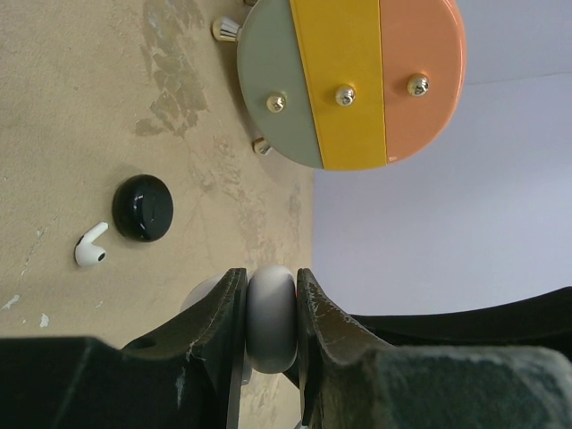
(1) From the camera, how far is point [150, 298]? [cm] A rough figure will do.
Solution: 27
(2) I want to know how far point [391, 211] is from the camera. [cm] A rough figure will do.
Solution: 78
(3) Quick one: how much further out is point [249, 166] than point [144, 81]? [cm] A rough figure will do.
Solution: 20
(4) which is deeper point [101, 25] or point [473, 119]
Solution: point [473, 119]
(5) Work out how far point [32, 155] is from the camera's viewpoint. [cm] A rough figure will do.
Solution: 18
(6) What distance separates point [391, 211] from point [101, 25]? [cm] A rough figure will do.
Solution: 67
